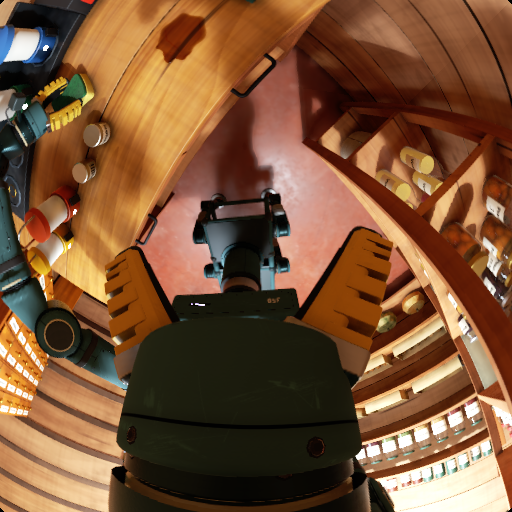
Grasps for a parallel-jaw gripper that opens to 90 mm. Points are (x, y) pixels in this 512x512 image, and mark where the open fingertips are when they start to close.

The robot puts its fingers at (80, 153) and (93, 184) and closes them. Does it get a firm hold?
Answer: Yes

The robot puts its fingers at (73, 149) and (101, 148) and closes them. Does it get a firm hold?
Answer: No

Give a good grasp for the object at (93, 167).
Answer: [[82, 155], [93, 181]]

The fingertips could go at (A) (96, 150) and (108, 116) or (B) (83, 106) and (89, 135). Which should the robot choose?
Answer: A

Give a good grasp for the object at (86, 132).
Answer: [[98, 117], [103, 148]]

